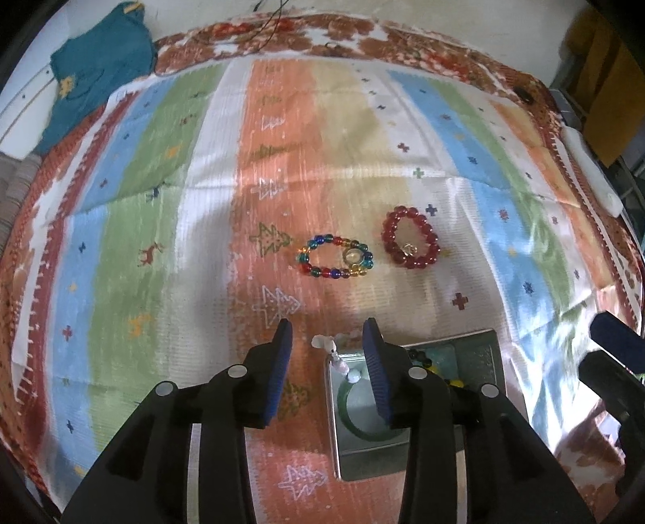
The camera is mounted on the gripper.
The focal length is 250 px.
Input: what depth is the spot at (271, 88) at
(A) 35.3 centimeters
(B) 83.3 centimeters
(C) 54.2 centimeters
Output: (A)
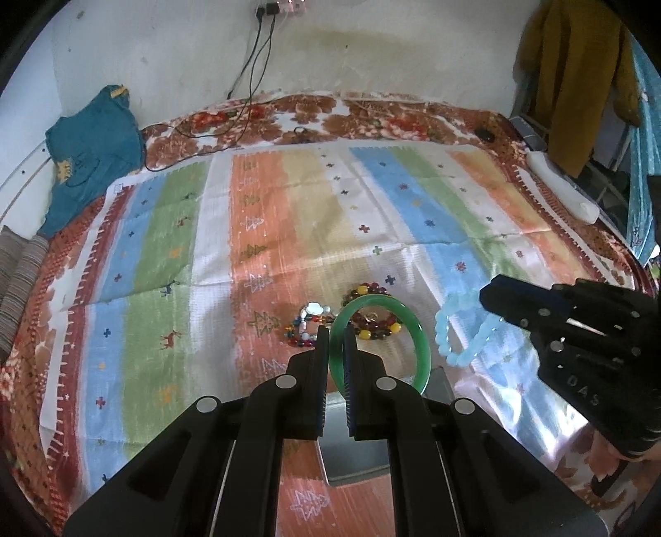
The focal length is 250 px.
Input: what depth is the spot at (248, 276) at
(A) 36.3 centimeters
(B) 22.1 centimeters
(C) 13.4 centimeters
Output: (A)
